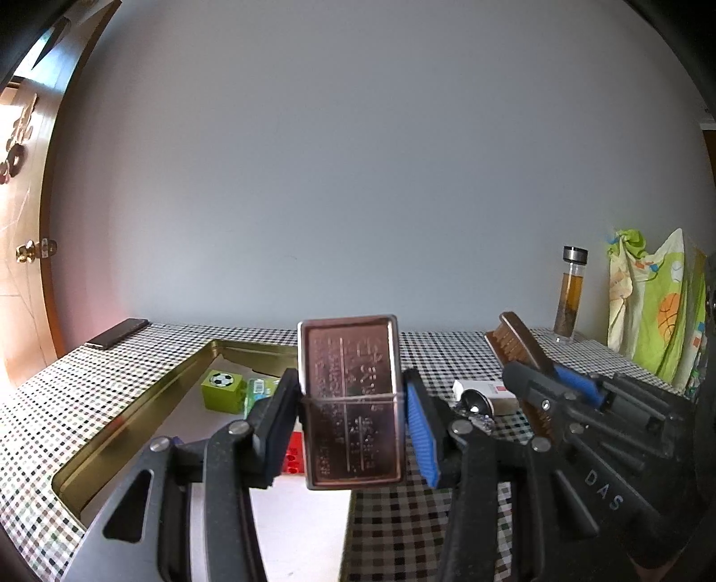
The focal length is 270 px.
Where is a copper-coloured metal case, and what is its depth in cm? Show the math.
Pixel: (351, 399)
Edges: (300, 406), (403, 399)
Size in pixels = sqrt((403 - 300)^2 + (406 - 399)^2) = 103 px
Actual size: about 4.1 cm
Distance from the camera = focal length * actual size / size in pixels = 270 * 4.1 / 103 = 10.7 cm
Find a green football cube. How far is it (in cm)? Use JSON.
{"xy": [222, 390], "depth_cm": 23.9}
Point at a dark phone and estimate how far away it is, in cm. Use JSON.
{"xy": [117, 334], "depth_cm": 39.5}
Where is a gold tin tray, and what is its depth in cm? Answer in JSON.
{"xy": [134, 408], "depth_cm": 17.2}
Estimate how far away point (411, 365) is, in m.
0.397
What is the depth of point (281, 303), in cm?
52.9
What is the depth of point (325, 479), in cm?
9.4
